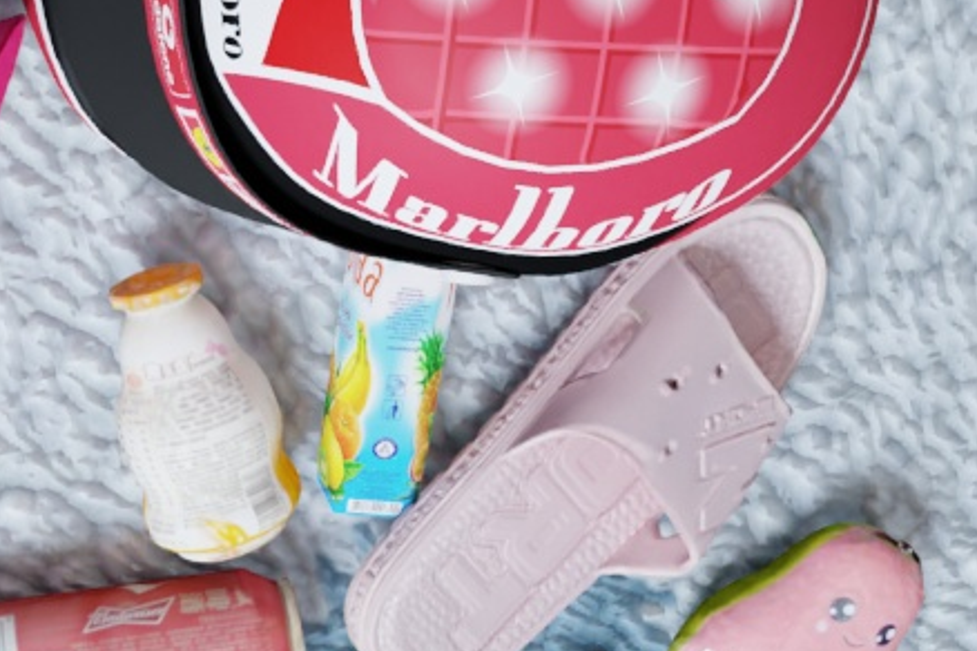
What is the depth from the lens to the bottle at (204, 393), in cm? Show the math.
Opposite edges: (148, 267), (242, 555)
Physical size across the view ≈ 11.4 cm
Size in pixels = √((242 − 148)² + (555 − 267)²) = 303 px
Focal length ≈ 2050 px
Depth = focal length × physical size / size in pixels = 2050 × 11.4 / 303 = 77.1 cm
